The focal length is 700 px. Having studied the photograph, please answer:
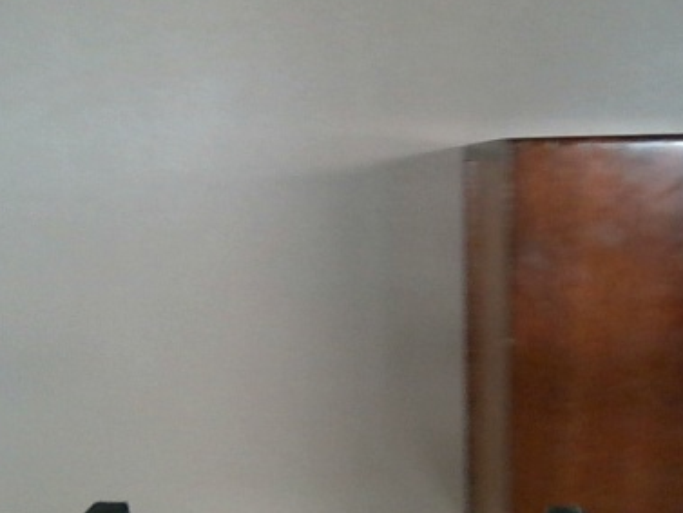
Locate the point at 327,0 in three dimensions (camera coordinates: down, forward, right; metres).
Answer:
(-0.211, 0.587, -0.011)

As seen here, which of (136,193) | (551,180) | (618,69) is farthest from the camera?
(136,193)

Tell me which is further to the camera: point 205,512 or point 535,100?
point 205,512

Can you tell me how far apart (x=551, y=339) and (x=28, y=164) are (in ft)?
1.532

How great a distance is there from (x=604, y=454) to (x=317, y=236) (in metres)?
0.304

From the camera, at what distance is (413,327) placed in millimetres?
617

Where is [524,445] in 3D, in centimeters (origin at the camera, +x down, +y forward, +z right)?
(11.2, 40.6, 10.8)

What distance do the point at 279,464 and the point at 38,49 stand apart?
1.364ft

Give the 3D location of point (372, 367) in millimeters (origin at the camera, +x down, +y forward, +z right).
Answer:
(99, 624, 28)

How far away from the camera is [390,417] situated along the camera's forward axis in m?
0.629

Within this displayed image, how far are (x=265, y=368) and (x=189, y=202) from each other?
161 mm

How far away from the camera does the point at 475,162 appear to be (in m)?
0.530

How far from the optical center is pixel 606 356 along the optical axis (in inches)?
15.60

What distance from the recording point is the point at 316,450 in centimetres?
63.7

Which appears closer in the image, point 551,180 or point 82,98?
point 551,180

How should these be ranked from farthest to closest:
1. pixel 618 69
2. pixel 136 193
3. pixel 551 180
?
1. pixel 136 193
2. pixel 618 69
3. pixel 551 180

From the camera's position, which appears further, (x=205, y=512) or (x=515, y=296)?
(x=205, y=512)

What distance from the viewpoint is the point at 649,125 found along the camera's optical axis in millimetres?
583

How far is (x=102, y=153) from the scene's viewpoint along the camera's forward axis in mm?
615

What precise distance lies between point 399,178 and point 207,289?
194 mm

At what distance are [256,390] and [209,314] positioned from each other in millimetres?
80

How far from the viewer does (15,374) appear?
0.645 metres

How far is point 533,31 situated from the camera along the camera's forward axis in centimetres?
57.9
